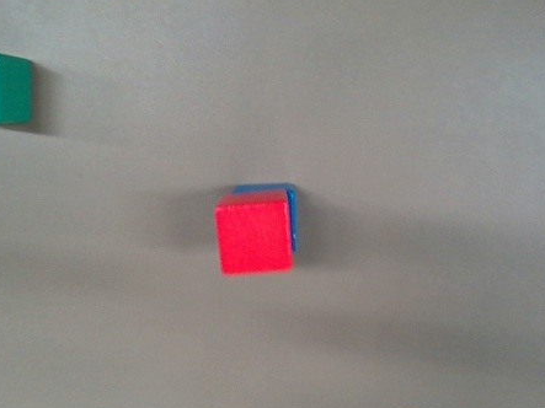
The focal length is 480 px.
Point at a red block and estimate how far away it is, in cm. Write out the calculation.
Position in the image: (255, 232)
Edges: (217, 236), (290, 230)
Apparent size = sqrt((290 - 217)**2 + (236 - 230)**2) = 73 px
Physical size ~ 4.9 cm
Depth = focal length * physical size / apparent size = 480 * 4.9 / 73 = 32.2 cm
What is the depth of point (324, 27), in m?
0.37
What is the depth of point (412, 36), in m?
0.37
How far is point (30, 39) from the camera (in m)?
0.38
